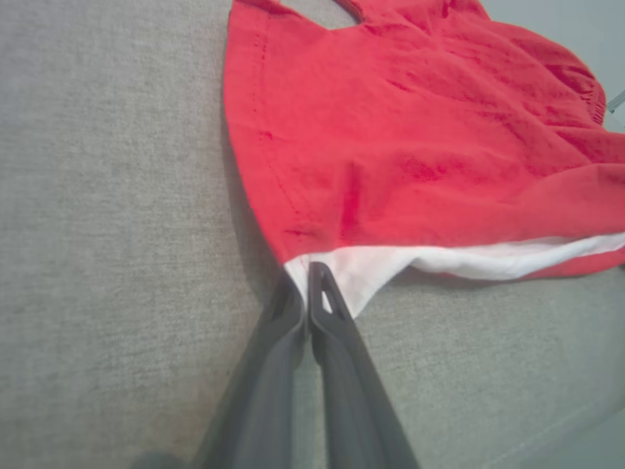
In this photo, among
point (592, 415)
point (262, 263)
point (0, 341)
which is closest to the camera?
point (0, 341)

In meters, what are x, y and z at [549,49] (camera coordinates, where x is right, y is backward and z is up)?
(0.198, -0.256, 0.154)

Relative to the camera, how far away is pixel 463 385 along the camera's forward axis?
0.129 metres

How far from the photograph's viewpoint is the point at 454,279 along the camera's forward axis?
0.145m

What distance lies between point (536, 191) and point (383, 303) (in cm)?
11.7

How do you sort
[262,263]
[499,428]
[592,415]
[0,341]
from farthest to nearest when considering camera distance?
1. [592,415]
2. [499,428]
3. [262,263]
4. [0,341]

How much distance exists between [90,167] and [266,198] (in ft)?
0.179

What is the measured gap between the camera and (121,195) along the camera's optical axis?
9.6cm

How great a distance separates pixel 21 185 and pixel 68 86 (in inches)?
1.58

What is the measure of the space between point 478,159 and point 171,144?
0.147m

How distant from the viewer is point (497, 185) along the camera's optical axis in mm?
171

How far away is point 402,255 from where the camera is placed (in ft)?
0.397

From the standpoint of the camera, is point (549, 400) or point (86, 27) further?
point (549, 400)

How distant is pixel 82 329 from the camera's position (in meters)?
0.081

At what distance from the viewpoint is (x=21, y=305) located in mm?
77

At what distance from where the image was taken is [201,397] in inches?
3.45

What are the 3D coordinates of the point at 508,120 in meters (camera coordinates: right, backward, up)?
(0.121, -0.195, 0.070)

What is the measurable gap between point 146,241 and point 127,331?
25mm

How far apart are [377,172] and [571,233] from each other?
12.4 cm

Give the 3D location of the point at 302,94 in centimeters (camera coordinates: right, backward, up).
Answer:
(-0.5, -14.4, 6.3)

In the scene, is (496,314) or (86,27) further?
(496,314)

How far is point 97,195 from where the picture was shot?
0.094 metres

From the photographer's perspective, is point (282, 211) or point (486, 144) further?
point (486, 144)
